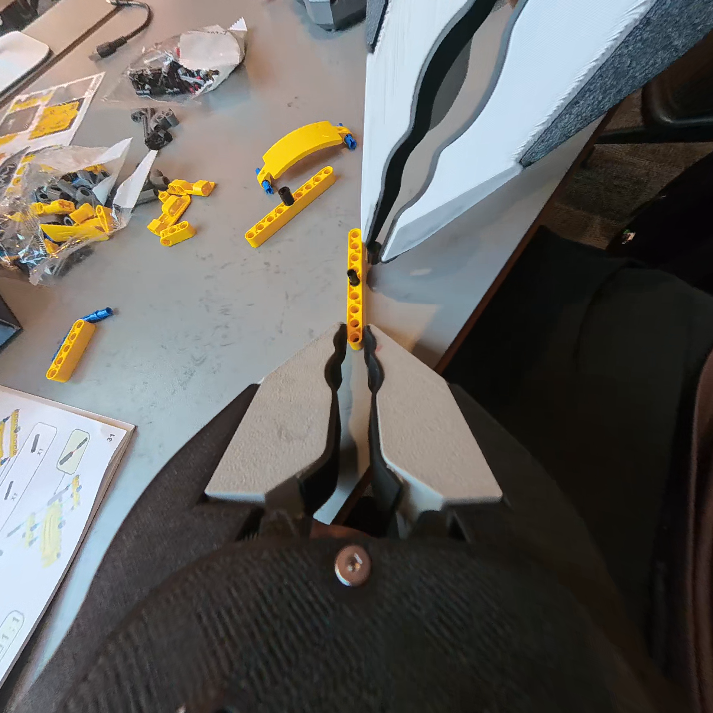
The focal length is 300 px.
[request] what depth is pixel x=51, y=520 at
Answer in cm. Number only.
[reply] 15.1
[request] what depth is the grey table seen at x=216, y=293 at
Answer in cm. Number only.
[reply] 18.6
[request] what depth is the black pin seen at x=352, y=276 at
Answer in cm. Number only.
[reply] 15.2
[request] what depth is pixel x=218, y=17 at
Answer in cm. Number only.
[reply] 32.1
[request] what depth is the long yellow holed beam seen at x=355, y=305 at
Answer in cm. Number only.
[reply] 15.3
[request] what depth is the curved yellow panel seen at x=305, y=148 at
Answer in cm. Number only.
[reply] 19.3
